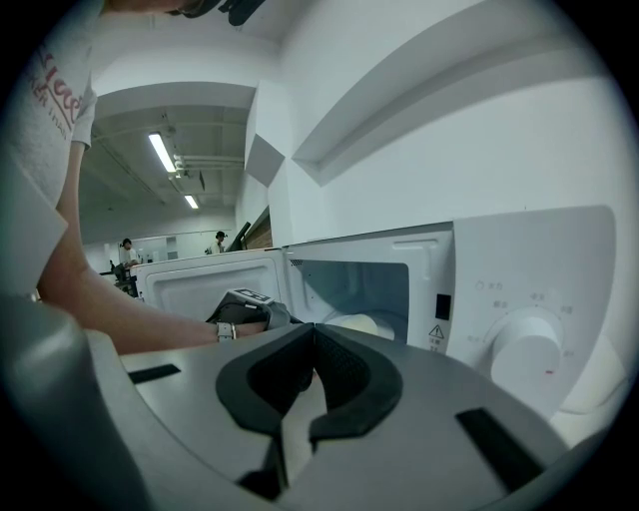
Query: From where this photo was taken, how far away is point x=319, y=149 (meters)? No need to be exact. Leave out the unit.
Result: 0.67
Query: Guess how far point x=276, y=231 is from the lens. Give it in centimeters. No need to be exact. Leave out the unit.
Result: 94
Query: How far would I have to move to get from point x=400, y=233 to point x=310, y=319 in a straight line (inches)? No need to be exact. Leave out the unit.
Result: 13
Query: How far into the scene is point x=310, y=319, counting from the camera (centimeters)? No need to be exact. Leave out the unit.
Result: 38
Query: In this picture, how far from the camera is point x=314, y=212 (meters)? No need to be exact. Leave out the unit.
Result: 0.76
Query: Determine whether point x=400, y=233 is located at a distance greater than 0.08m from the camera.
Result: yes
